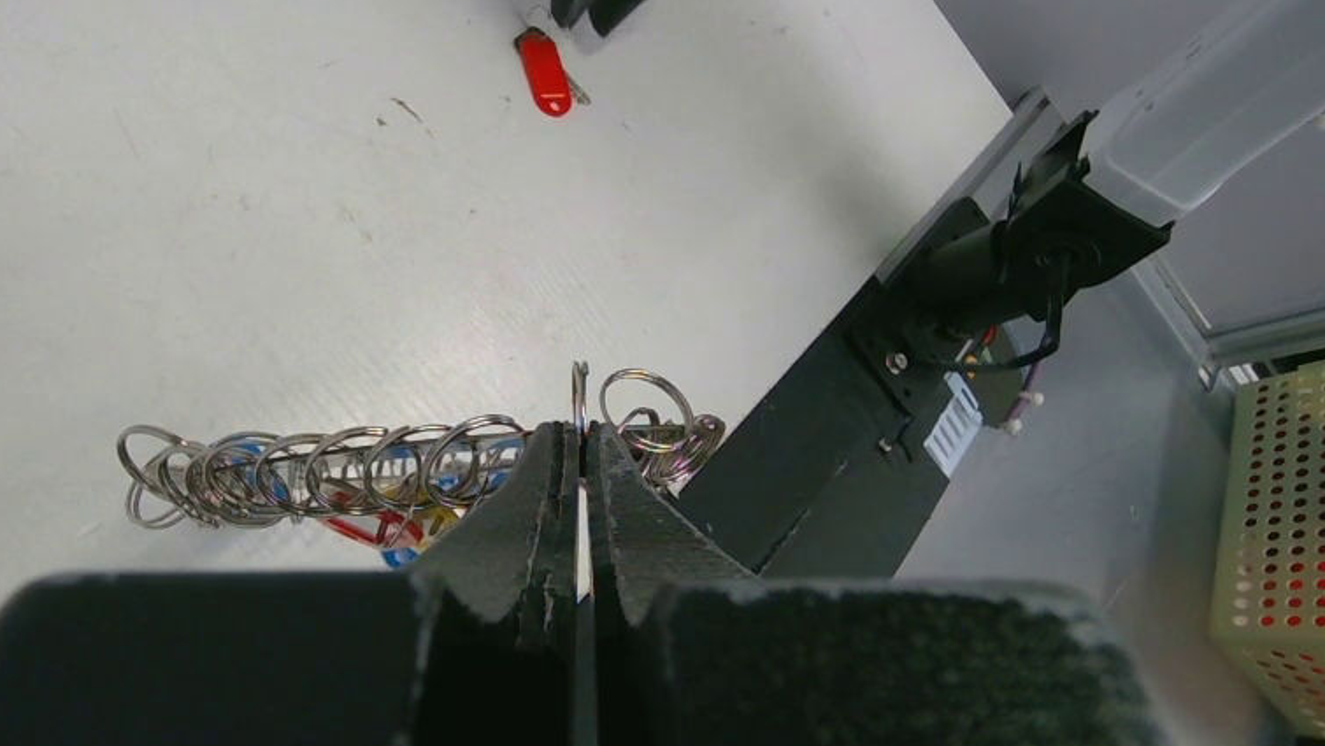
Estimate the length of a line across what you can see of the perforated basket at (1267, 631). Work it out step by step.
Real span ~ 27.1 cm
Edges: (1268, 380), (1268, 695)
Apparent span = 695 - 380 = 315 px
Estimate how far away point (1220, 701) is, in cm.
56.0
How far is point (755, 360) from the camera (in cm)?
44.0
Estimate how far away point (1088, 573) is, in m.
0.53
